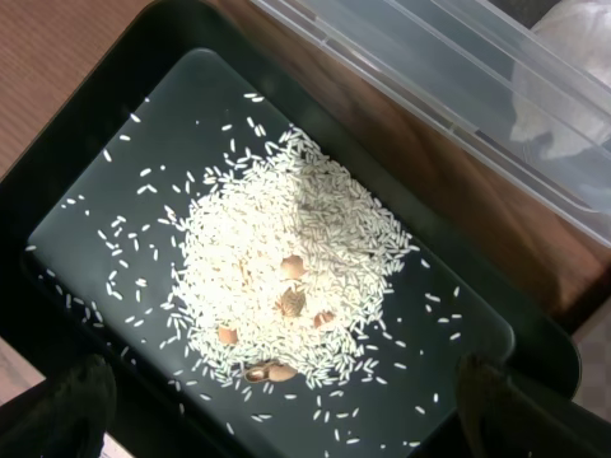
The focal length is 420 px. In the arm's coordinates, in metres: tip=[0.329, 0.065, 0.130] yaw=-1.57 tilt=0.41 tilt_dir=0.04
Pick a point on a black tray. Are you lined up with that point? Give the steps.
Black tray: pixel (180, 27)
Where the gripper would land: (282, 279)
Gap right in the picture ~ -0.053 m
Gap up in the picture ~ 0.131 m
Picture right, in the arm's axes = (cos(yaw), sin(yaw)) = (cos(-1.57), sin(-1.57)) = (0.001, -1.000)
Picture up, in the arm's axes = (-sin(yaw), cos(yaw)) = (1.000, 0.001)
Move = gap right * picture right + gap up * picture up = -0.053 * (0.001, -1.000) + 0.131 * (1.000, 0.001) = (0.131, 0.053) m
Target = tip + move = (0.329, 0.065) + (0.131, 0.053) = (0.460, 0.118) m
Length of the move = sqrt(0.131**2 + 0.053**2) = 0.141 m
Lined up (within 0.02 m)? 0.141 >= 0.02, so no
